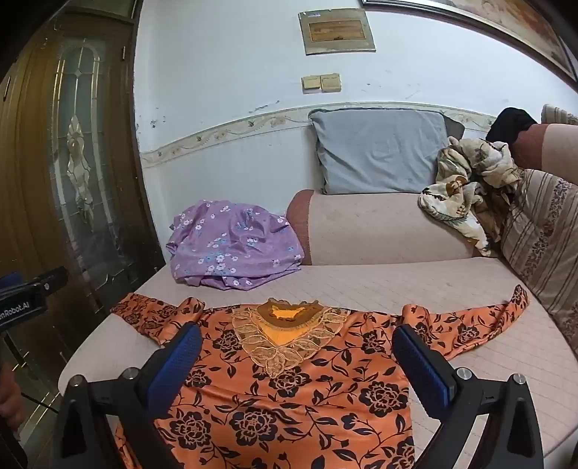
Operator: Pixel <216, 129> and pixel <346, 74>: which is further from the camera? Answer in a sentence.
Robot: Of pixel <216, 129> and pixel <346, 74>, the one farther from the camera is pixel <216, 129>.
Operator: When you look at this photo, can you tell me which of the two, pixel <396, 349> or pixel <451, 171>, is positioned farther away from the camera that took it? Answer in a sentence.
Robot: Of pixel <396, 349> and pixel <451, 171>, the more distant from the viewpoint is pixel <451, 171>.
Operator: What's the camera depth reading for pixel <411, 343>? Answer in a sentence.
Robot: Measured from the camera, pixel <411, 343> is 8.4 cm away.
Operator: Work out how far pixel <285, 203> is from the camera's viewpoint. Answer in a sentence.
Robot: The range from the camera to pixel <285, 203> is 108.3 cm.
